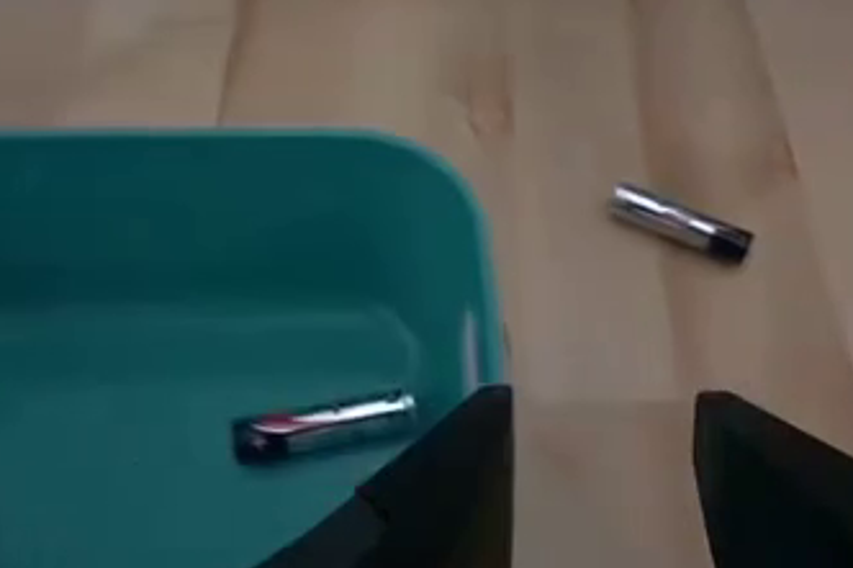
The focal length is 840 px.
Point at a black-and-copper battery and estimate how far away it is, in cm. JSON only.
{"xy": [648, 209], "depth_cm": 24.9}
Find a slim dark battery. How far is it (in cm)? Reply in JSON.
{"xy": [368, 420], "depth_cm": 20.3}
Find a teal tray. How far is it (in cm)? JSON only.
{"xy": [60, 296], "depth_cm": 20.8}
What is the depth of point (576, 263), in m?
0.244
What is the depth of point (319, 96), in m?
0.268
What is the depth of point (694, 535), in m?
0.206
